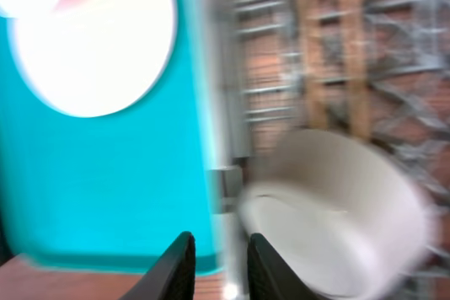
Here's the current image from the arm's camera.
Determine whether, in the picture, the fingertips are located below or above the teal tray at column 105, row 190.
below
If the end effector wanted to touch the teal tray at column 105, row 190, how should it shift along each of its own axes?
left by 13.6 centimeters, down by 10.8 centimeters, forward by 19.8 centimeters
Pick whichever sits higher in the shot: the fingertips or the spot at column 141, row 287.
the fingertips
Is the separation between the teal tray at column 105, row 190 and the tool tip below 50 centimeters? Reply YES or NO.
YES
